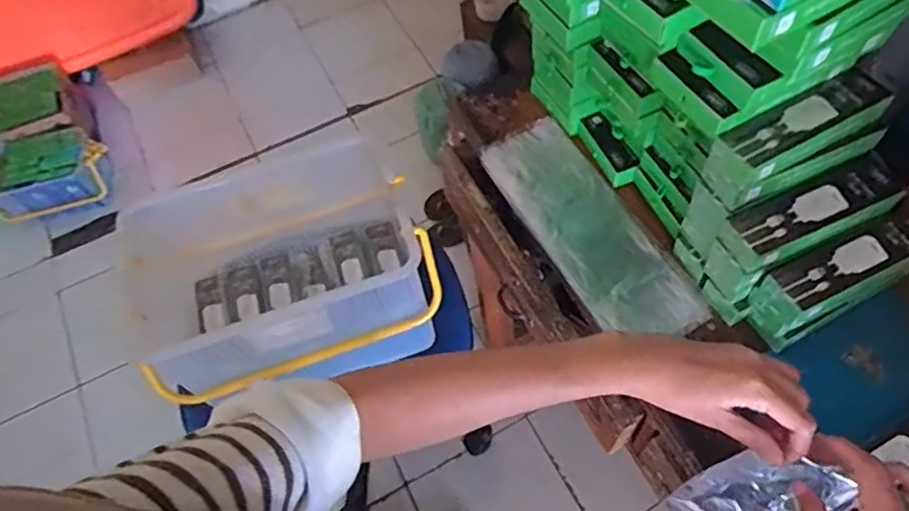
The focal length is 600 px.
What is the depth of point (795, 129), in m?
0.51
